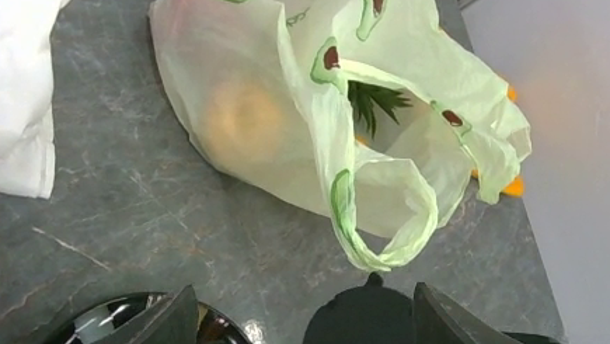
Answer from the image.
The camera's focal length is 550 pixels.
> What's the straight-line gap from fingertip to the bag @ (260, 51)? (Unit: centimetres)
That's about 35.5 cm.
